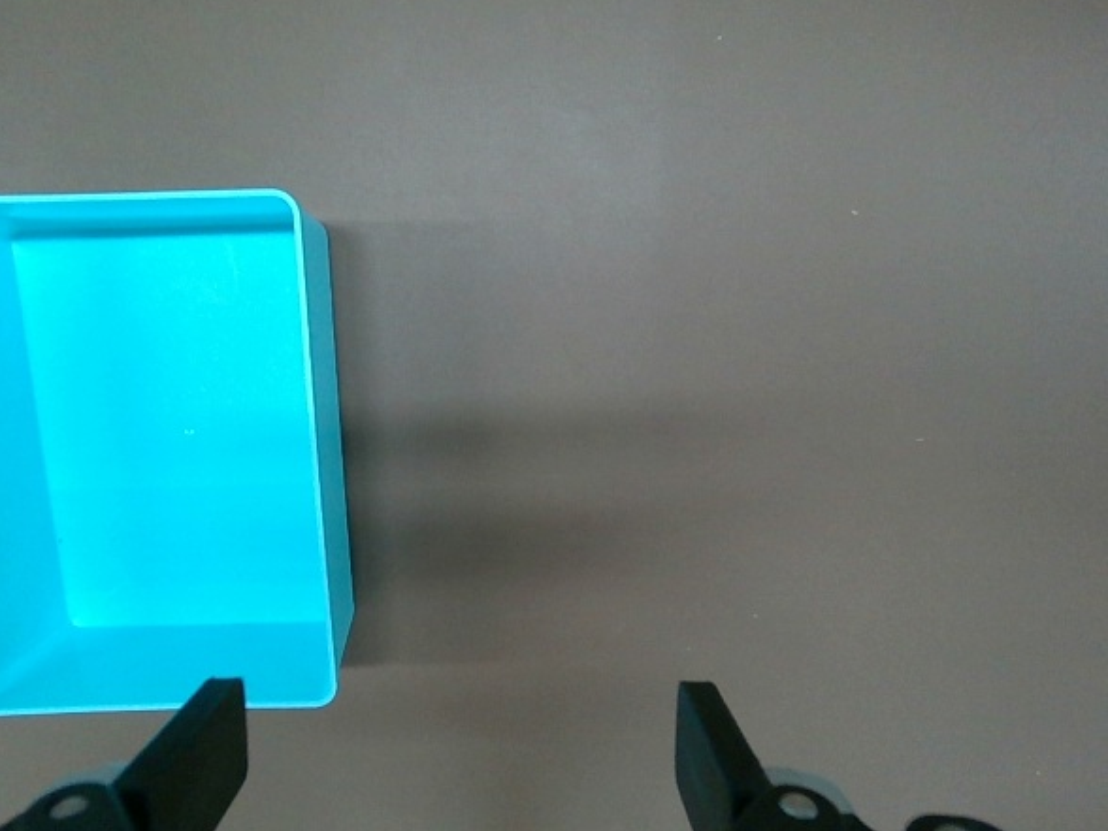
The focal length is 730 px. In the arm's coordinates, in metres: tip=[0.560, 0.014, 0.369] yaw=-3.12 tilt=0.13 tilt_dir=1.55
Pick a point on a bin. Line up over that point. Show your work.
Bin: pixel (326, 445)
Spot straight below the gripper: (499, 392)
Gap right in the picture ≈ -0.110 m
Gap up in the picture ≈ -0.022 m
Picture right, in the arm's axes = (cos(yaw), sin(yaw)) = (cos(-3.12), sin(-3.12)) = (-1.000, -0.022)
Picture up, in the arm's axes = (-sin(yaw), cos(yaw)) = (0.022, -1.000)
Move = gap right * picture right + gap up * picture up = -0.110 * (-1.000, -0.022) + (-0.022) * (0.022, -1.000) = (0.110, 0.024) m
Goal = tip + move = (0.560, 0.014) + (0.110, 0.024) = (0.670, 0.038) m
Distance to move = sqrt(0.110^2 + 0.024^2) = 0.113 m
Lined up before moving (within 0.02 m)? 0.113 >= 0.02, so no
